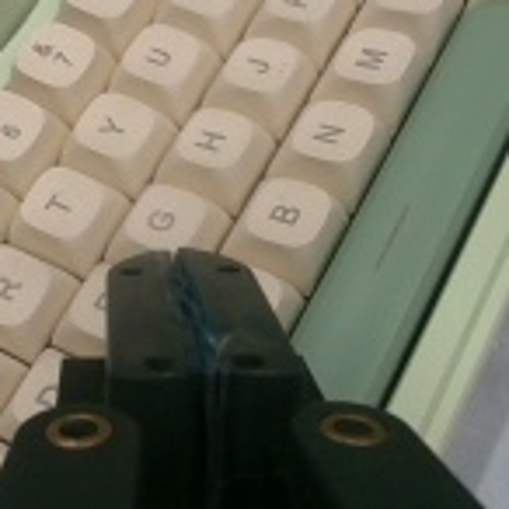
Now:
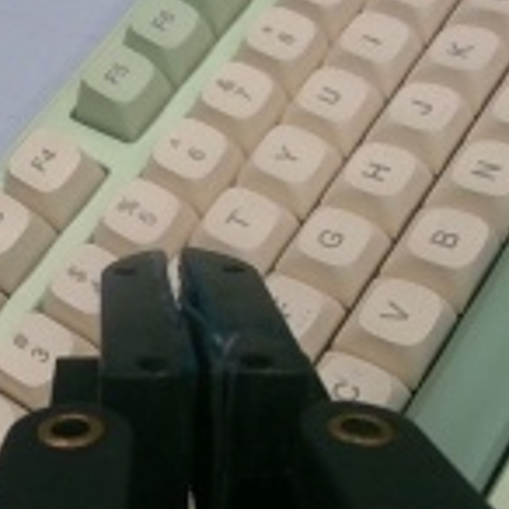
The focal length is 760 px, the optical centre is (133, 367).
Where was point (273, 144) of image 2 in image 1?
[96, 116]
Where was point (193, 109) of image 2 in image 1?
[10, 80]
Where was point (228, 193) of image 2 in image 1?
[48, 174]
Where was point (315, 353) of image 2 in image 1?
hidden
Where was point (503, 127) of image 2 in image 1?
[346, 84]
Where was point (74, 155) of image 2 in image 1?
out of view
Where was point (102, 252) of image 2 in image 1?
out of view
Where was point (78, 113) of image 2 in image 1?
out of view
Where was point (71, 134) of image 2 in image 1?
out of view
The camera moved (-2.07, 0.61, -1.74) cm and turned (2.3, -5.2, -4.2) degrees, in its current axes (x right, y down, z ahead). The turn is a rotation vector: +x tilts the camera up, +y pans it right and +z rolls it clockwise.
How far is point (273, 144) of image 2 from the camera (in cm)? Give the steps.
Same point in image 1: (96, 116)
Lens distortion: small
With the camera's turn undone = (96, 116) rotated by (-2.3, 5.2, 4.2) degrees = (182, 150)
Parallax in x = 182 − 273 = -91 px
Pixels from centre = 182 − 133 = 49 px
Depth = (focal length × move right − pixels from centre × move ahead) / parallax = (760 × (-2.07) − 49 × (-1.74)) / (-91) = (-1573.2 − (-85.26)) / (-91) = -1487.94 / (-91) = 16.4 cm
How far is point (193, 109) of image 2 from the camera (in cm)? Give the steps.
Same point in image 1: (10, 80)
Lens distortion: small
With the camera's turn undone = (10, 80) rotated by (-2.3, 5.2, 4.2) degrees = (101, 111)
Parallax in x = 101 − 193 = -92 px
Pixels from centre = 101 − 133 = -32 px
Depth = (focal length × move right − pixels from centre × move ahead) / parallax = (760 × (-2.07) − (-32) × (-1.74)) / (-92) = (-1573.2 − 55.68) / (-92) = -1628.88 / (-92) = 17.7 cm
